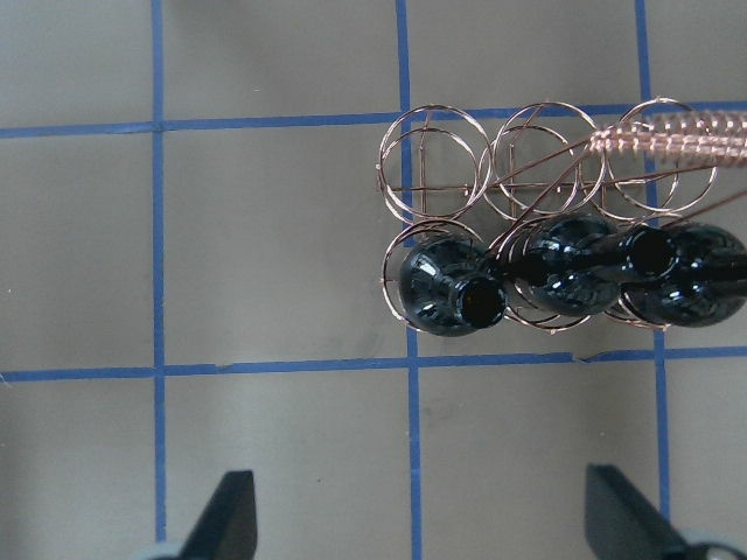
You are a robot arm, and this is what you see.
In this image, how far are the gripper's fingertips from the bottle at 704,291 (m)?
approx. 0.275 meters

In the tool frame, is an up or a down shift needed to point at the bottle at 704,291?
up

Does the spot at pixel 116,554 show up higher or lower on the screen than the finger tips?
lower

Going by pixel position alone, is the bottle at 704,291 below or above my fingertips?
above

